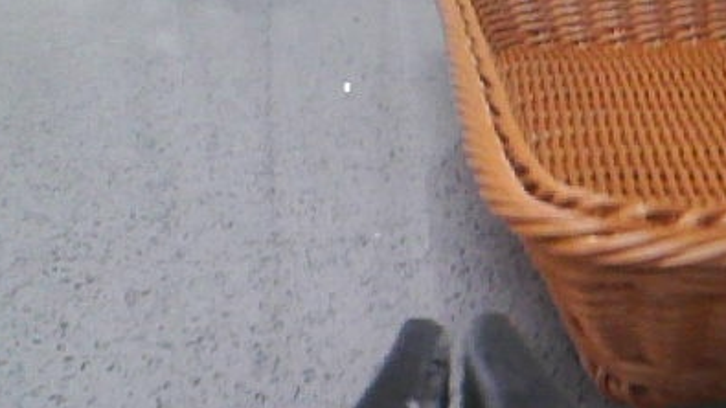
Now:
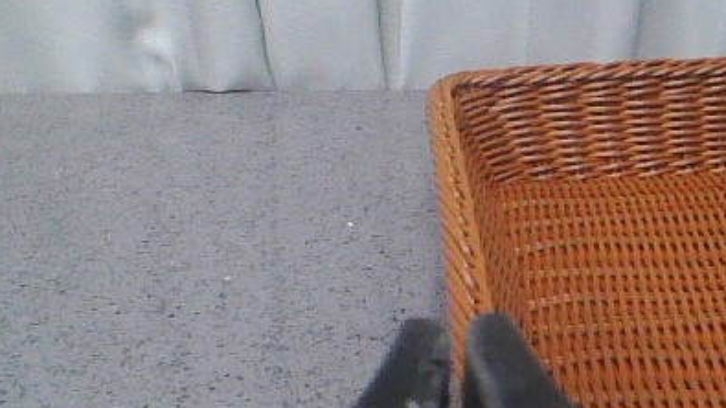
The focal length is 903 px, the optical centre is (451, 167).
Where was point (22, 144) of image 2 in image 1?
[12, 27]
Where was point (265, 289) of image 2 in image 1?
[259, 135]
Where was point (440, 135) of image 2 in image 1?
out of view
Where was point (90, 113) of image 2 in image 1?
[83, 6]
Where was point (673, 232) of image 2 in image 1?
[680, 86]
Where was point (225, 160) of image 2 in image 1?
[219, 42]
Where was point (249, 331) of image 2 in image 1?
[241, 165]
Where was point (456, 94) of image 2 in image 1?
out of view
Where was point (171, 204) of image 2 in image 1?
[163, 73]
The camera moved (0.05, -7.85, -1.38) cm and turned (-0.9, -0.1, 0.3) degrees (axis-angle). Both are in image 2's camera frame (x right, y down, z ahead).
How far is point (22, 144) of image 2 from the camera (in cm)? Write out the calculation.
Same point in image 1: (12, 27)
Lens distortion: small
With the camera's turn undone = (12, 27) rotated by (0.9, 0.1, -0.3) degrees = (12, 15)
Shift in y = 15 - 144 = -129 px
Pixels from centre = 15 - 167 = -152 px
Depth = (focal length · move down - pixels from centre · move ahead) / shift = (903 · (-7.85) - (-152) · (-1.38)) / (-129) = (-7088.55 - 209.76) / (-129) = -7298.31 / (-129) = 56.6 cm
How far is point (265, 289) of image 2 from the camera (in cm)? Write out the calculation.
Same point in image 1: (259, 135)
Lens distortion: small
With the camera's turn undone = (259, 135) rotated by (0.9, 0.1, -0.3) degrees = (260, 122)
Shift in y = 122 - 289 = -167 px
Pixels from centre = 122 - 167 = -45 px
Depth = (focal length · move down - pixels from centre · move ahead) / shift = (903 · (-7.85) - (-45) · (-1.38)) / (-167) = (-7088.55 - 62.1) / (-167) = -7150.65 / (-167) = 42.8 cm
